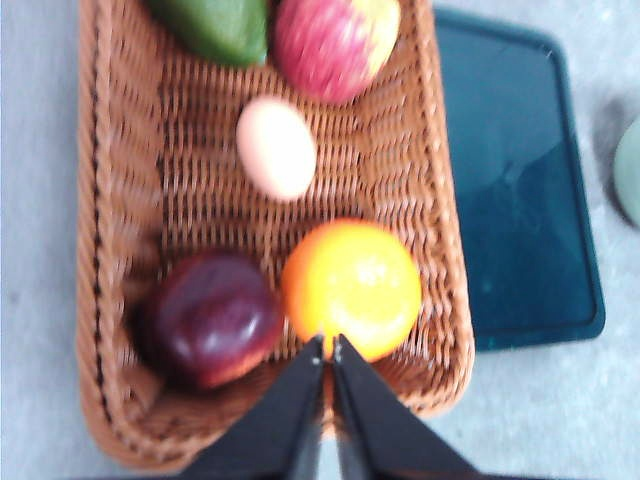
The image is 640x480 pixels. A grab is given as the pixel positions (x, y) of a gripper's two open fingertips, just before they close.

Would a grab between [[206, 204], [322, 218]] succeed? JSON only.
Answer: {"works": false, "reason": "slips"}

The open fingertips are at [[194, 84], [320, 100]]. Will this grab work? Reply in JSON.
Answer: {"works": false, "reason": "slips"}

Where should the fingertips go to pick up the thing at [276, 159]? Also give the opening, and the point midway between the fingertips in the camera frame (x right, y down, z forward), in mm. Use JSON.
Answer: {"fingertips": [[212, 152], [316, 164]], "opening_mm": 65, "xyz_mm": [-40, -49, 277]}

